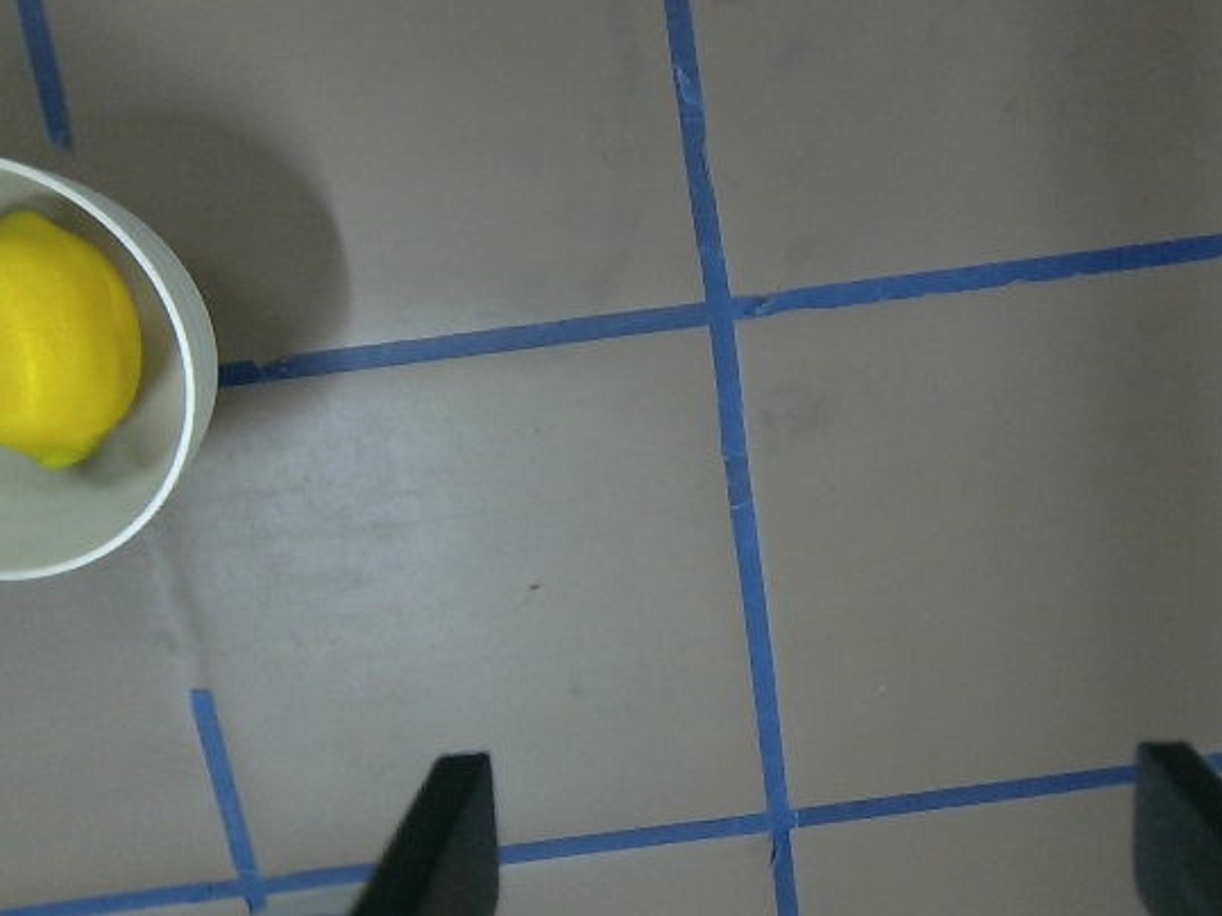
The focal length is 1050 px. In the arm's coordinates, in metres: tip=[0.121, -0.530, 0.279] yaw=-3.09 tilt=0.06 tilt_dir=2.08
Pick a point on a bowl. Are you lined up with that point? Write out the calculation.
Bowl: pixel (62, 518)
Going straight down, the gripper lands at: (741, 417)
Gap right in the picture ≈ -0.263 m
Gap up in the picture ≈ -0.024 m
Picture right, in the arm's axes = (cos(yaw), sin(yaw)) = (cos(-3.09), sin(-3.09)) = (-0.999, -0.052)
Picture up, in the arm's axes = (-sin(yaw), cos(yaw)) = (0.052, -0.999)
Move = gap right · picture right + gap up · picture up = -0.263 · (-0.999, -0.052) + (-0.024) · (0.052, -0.999) = (0.261, 0.038) m
Goal = tip + move = (0.121, -0.530) + (0.261, 0.038) = (0.382, -0.492) m
Length of the move = √(0.261² + 0.038²) = 0.264 m
Lined up (within 0.02 m)? 0.264 ≥ 0.02, so no
